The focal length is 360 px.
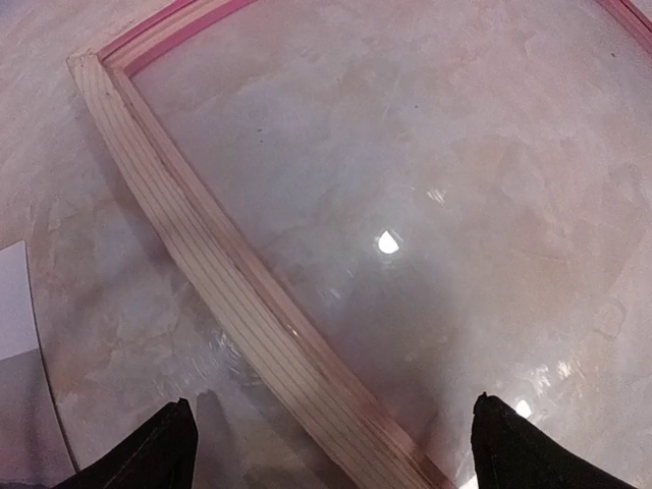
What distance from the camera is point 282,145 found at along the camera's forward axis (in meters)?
0.129

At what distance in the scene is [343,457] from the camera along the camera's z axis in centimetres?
8.6

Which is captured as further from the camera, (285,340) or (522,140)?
(522,140)

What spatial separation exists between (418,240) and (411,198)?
1.6 centimetres

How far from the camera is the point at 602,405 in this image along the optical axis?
0.350ft

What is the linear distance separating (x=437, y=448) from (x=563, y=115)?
0.504 ft

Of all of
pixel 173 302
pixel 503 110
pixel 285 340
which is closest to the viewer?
pixel 285 340

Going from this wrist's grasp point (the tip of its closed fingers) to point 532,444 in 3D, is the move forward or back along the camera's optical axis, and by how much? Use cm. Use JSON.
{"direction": "back", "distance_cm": 3.1}

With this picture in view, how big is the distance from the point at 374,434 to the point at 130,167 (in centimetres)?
11.0

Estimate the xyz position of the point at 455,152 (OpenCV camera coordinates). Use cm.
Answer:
(5.0, -3.6, 13.0)

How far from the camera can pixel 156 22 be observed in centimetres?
12.7

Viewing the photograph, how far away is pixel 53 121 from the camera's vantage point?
0.434ft

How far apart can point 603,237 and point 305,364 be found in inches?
5.26

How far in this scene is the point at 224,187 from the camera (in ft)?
0.408

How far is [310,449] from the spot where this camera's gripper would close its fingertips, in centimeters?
2.0

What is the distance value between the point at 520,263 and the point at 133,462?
0.442ft

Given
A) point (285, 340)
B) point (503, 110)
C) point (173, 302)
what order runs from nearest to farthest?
point (285, 340) < point (173, 302) < point (503, 110)

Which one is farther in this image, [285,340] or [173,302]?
[173,302]

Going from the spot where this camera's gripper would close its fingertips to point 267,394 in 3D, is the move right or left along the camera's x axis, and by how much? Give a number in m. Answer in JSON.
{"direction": "left", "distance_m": 0.020}

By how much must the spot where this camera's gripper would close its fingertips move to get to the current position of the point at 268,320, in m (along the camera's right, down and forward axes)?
(-0.017, -0.031, 0.000)

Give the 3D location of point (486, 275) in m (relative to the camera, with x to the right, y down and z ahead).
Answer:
(0.056, 0.011, 0.119)

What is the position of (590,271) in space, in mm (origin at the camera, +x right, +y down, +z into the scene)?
(108, 11, 120)

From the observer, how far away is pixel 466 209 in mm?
124

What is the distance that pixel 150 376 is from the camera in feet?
0.355

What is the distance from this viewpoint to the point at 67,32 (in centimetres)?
14.8

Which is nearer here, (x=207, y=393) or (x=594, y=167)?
(x=207, y=393)

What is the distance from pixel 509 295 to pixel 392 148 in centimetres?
6.9
